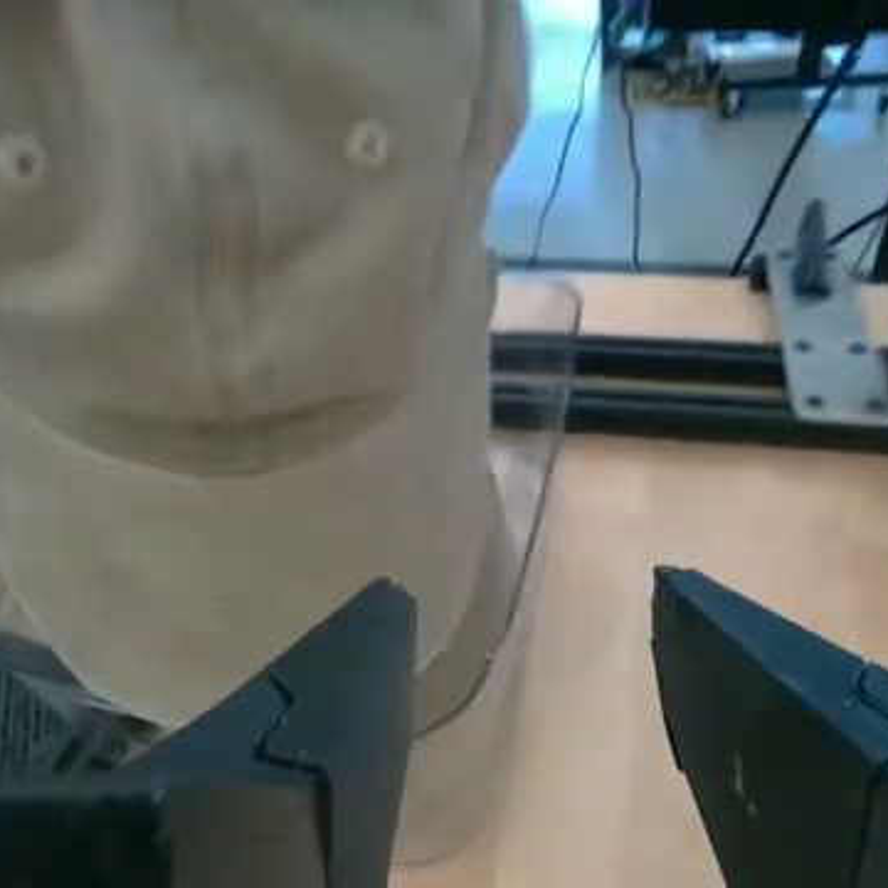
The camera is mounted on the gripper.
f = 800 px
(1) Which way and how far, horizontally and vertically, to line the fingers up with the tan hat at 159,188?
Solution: left by 6.1 cm and up by 5.1 cm
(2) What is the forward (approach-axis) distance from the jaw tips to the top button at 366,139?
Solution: 5.9 cm
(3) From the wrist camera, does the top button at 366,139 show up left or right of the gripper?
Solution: left
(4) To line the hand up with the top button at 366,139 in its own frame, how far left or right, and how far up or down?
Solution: left by 2.6 cm and up by 5.9 cm
